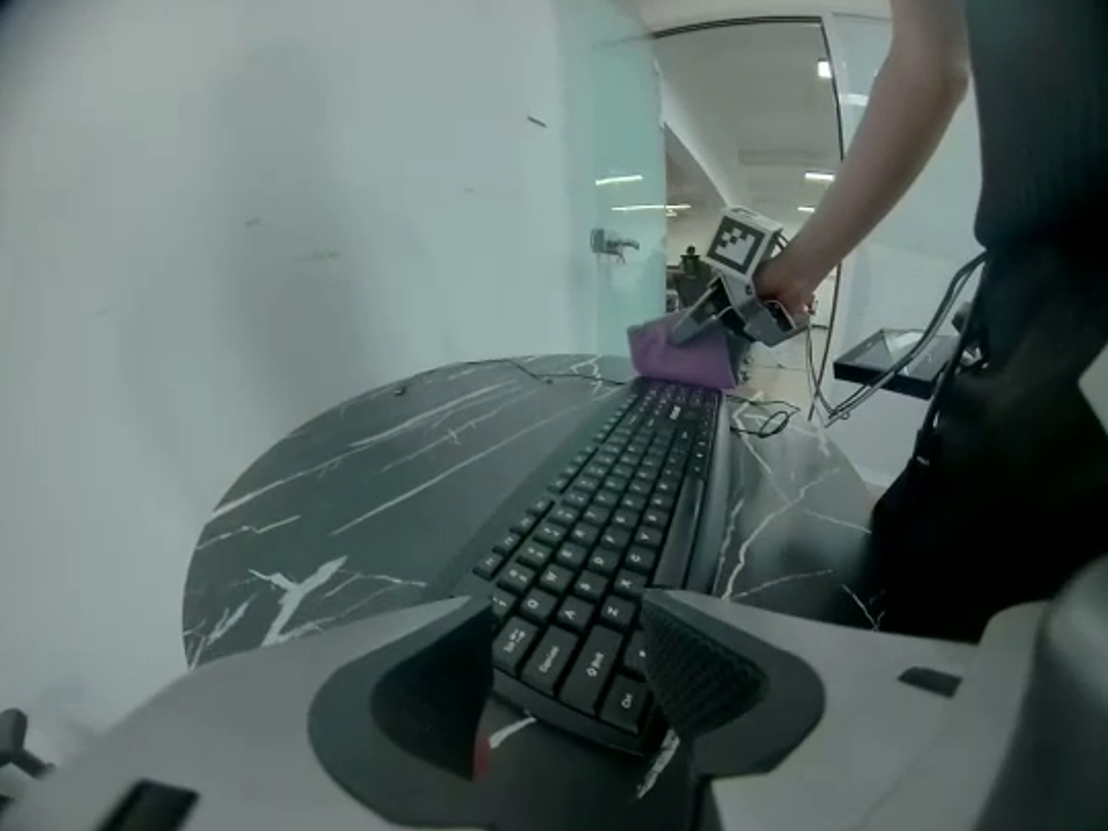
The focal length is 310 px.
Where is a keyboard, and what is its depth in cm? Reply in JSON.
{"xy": [621, 517], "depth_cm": 21.0}
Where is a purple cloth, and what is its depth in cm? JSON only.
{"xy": [704, 363], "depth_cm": 42.0}
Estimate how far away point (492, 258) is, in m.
0.723
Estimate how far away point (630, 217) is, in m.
0.913
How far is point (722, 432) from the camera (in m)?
0.331
